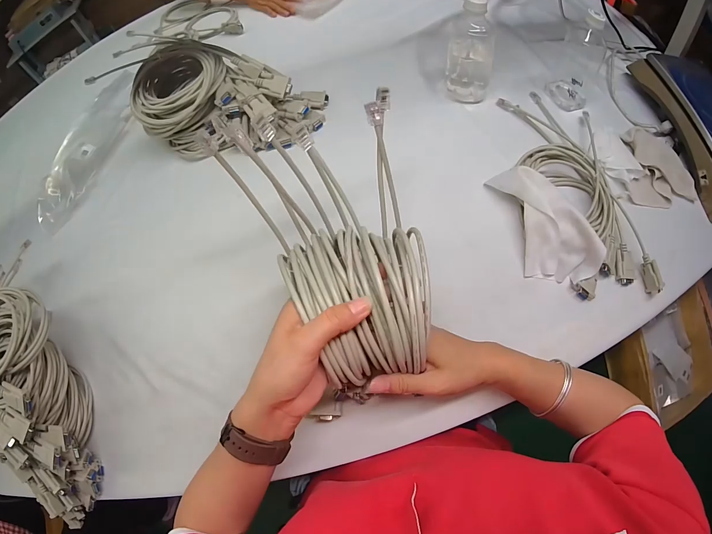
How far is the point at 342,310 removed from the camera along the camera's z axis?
0.26m

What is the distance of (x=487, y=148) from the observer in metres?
0.47

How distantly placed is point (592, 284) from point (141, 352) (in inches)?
23.25

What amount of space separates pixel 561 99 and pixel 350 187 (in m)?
0.40

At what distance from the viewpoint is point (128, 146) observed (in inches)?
20.35

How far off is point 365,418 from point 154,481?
28.1 centimetres

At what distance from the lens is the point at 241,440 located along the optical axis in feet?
0.82

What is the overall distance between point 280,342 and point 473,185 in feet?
1.07

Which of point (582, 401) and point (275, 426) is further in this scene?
point (582, 401)

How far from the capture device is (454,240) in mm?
418

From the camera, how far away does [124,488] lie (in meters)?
0.33

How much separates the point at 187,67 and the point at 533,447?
1173 millimetres

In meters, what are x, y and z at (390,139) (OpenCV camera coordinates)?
(0.050, -0.172, 0.465)

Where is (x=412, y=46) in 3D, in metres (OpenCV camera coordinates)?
(0.112, -0.381, 0.537)

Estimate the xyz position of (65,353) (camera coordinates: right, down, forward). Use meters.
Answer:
(-0.441, 0.132, 0.405)

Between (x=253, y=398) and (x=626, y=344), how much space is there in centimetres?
109.4

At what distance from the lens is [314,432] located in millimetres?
359

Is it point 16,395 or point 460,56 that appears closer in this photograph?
point 16,395

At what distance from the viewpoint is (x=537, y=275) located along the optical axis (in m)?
0.40

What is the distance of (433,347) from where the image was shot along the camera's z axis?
0.30 m

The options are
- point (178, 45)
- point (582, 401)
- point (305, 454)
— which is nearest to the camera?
point (582, 401)

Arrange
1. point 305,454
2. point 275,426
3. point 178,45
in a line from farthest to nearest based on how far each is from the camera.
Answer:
point 178,45, point 305,454, point 275,426
